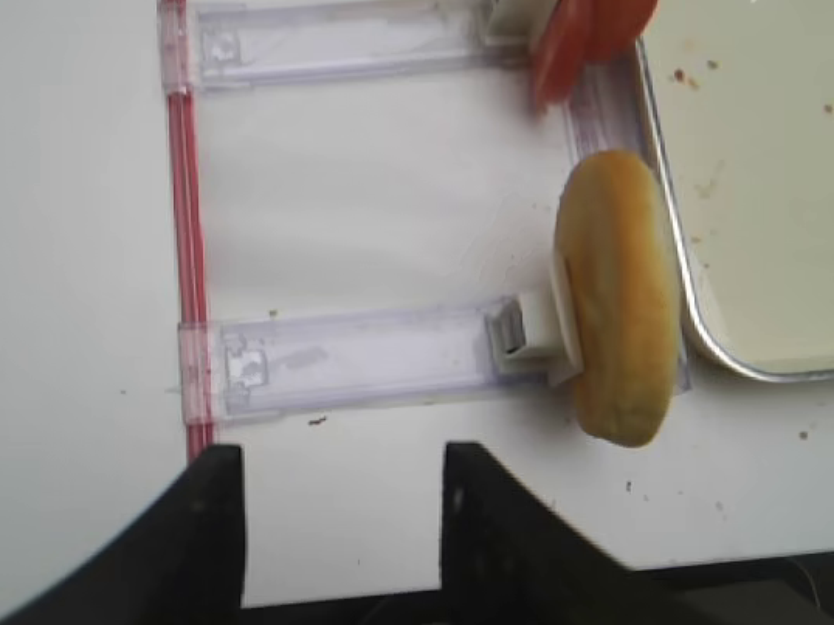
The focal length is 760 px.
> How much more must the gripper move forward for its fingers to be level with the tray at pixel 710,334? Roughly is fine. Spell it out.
one hundred seventy-three millimetres
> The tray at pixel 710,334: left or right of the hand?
right
